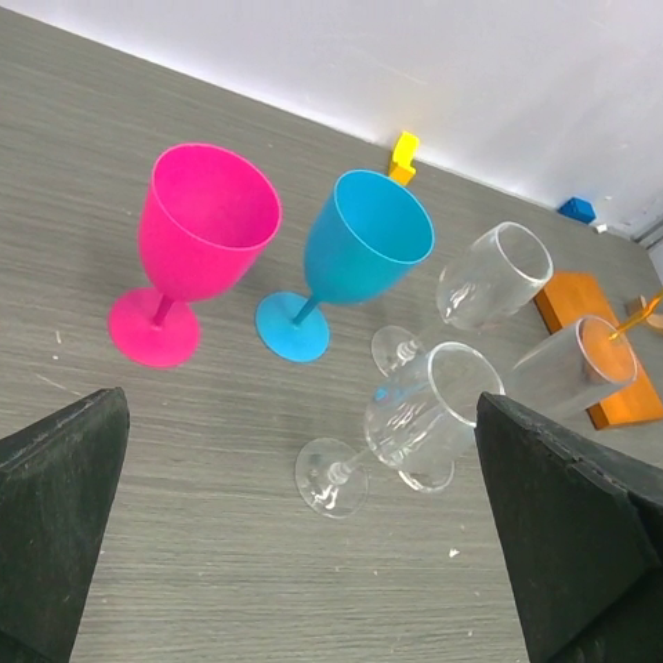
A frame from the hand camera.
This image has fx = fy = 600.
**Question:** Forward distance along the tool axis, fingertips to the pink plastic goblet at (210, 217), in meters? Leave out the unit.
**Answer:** 0.258

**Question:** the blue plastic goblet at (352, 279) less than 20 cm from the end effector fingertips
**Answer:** no

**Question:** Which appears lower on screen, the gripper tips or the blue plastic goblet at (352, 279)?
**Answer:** the gripper tips

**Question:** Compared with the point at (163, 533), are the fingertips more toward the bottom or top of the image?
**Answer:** top

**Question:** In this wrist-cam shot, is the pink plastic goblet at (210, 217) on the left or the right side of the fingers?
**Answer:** left

